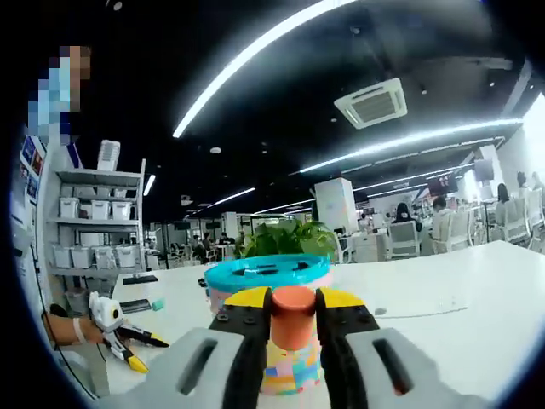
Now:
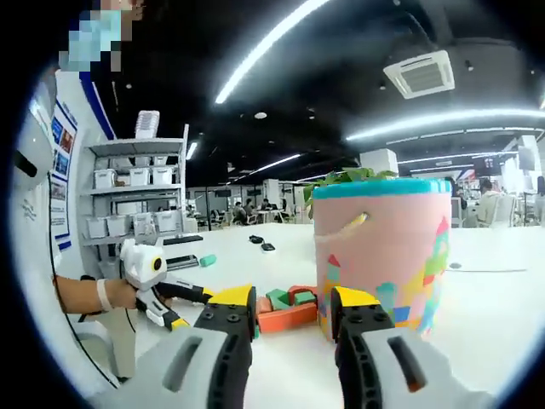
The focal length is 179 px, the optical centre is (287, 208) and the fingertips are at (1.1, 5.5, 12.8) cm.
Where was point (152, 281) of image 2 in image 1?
[113, 326]
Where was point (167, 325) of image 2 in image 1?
[126, 359]
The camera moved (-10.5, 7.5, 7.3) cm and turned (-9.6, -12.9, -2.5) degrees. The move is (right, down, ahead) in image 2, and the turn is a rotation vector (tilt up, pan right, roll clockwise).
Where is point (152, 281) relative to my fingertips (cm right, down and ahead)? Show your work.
Same point in image 1: (113, 326)
Lens distortion: too large to triangulate
Estimated depth: about 21.6 cm
Right of the camera: about -22.4 cm
Down from the camera: about 12.1 cm
Offset = (right, down, depth) - fingertips = (-22.4, 12.1, 21.6) - (1.1, 5.5, 12.8) = (-23.5, 6.6, 8.8) cm
Would the fingertips close on that exact spot? no
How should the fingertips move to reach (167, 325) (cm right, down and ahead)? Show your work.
Same point in image 1: (126, 359)
Lens distortion: too large to triangulate
Estimated depth: about 17.4 cm
Right of the camera: about -17.4 cm
Down from the camera: about 17.1 cm
Offset = (right, down, depth) - fingertips = (-17.4, 17.1, 17.4) - (1.1, 5.5, 12.8) = (-18.5, 11.6, 4.6) cm
Would the fingertips close on that exact spot? no
